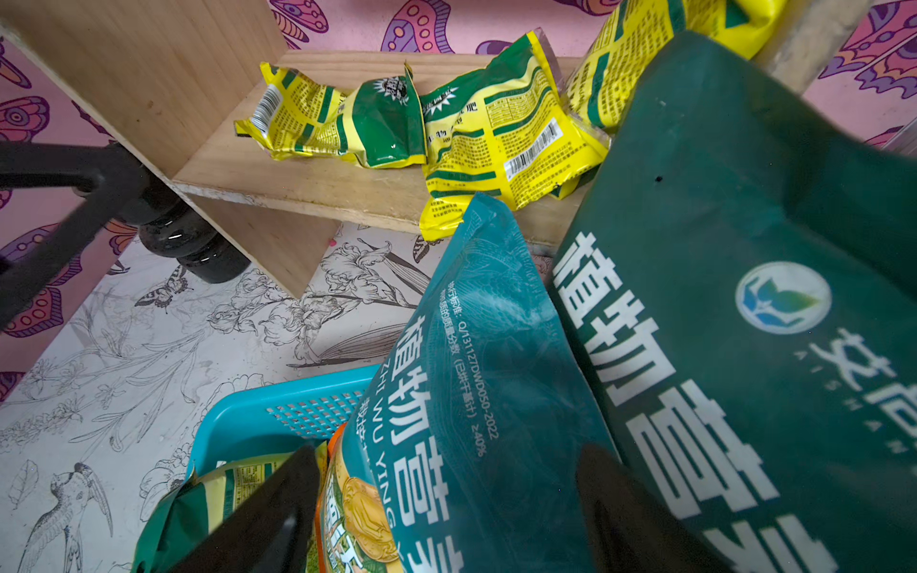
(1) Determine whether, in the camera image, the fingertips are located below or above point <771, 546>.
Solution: Above
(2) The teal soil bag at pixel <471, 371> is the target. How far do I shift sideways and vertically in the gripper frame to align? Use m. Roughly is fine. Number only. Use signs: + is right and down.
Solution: 0.01, 0.02
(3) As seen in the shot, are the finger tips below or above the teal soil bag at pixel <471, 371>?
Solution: Below
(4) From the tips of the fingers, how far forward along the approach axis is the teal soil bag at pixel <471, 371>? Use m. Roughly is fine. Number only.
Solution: 0.06
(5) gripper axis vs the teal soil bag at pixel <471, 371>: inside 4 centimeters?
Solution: Yes
